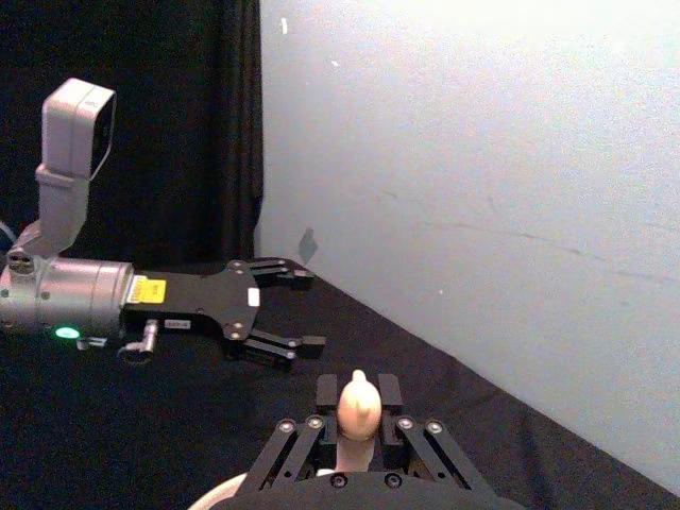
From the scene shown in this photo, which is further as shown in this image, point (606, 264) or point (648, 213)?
point (606, 264)

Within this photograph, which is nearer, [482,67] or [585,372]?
[585,372]

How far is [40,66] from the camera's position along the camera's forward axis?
0.726 metres

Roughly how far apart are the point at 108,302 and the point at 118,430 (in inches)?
5.81

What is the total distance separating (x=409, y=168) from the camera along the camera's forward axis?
57.0 cm

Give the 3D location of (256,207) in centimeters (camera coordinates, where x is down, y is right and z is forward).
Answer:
(-10.9, -18.5, 95.8)

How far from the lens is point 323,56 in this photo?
0.706m

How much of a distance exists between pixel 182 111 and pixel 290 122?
0.794 ft

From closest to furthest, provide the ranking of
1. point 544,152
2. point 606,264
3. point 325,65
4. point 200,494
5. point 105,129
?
1. point 105,129
2. point 200,494
3. point 606,264
4. point 544,152
5. point 325,65

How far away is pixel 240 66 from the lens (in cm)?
86.8

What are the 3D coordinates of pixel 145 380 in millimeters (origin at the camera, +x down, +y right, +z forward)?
(132, -202, 437)

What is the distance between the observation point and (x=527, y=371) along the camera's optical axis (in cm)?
45.3

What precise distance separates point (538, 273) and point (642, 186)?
124mm

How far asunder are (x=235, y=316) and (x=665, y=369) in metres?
0.358

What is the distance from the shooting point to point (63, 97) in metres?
0.209

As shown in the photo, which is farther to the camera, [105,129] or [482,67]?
[482,67]

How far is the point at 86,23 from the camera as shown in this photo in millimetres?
742

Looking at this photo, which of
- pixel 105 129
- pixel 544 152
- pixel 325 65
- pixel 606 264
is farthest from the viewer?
pixel 325 65

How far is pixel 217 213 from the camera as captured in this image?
37.35 inches

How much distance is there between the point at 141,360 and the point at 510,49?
1.495 ft

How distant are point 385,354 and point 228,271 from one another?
25.8cm

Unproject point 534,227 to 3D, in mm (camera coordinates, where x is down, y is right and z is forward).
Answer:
(-28, 205, 432)

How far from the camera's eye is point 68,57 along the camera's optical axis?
74.2 cm
